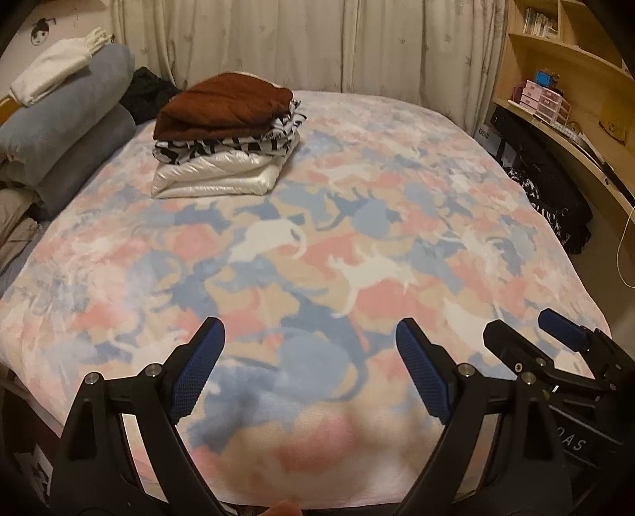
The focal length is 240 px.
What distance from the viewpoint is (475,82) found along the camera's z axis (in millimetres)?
915

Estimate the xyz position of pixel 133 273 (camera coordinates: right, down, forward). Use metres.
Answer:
(-0.303, 0.035, 0.332)

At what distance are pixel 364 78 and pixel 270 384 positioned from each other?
1.507m

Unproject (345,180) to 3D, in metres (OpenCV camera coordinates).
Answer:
(0.074, -0.163, 0.541)

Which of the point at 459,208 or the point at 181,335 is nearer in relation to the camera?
the point at 181,335

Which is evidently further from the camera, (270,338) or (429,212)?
(429,212)

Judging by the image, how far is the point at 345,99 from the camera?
108.0 centimetres

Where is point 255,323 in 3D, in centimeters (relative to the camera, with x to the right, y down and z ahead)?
(-7.4, 9.1, 30.0)

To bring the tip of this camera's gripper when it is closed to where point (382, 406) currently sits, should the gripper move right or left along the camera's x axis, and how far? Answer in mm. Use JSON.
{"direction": "right", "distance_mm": 79}

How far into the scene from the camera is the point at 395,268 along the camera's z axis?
0.376 meters

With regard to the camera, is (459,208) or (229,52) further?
(229,52)

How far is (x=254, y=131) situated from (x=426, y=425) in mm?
517

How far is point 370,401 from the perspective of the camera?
0.778 ft

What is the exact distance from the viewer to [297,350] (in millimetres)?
279

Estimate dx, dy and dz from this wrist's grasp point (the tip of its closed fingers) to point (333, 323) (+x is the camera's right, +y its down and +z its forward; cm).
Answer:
(2.6, 5.6, 17.7)

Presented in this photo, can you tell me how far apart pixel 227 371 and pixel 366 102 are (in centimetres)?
127.8

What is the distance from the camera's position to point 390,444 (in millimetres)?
200

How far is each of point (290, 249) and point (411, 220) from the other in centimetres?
24.7

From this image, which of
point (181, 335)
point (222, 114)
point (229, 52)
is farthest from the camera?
point (229, 52)

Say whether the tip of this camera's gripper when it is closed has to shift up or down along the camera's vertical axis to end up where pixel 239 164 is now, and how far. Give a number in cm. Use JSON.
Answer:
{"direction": "up", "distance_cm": 19.8}

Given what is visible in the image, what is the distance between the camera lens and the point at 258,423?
21.4 cm

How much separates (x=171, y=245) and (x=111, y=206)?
27.3 centimetres

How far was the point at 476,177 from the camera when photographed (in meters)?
0.637

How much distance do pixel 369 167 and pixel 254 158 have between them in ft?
1.004

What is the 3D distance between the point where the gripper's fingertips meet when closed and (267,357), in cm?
17.5

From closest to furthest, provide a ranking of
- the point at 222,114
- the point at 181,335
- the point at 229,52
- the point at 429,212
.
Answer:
the point at 181,335
the point at 222,114
the point at 429,212
the point at 229,52

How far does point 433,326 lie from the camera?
1.002 ft
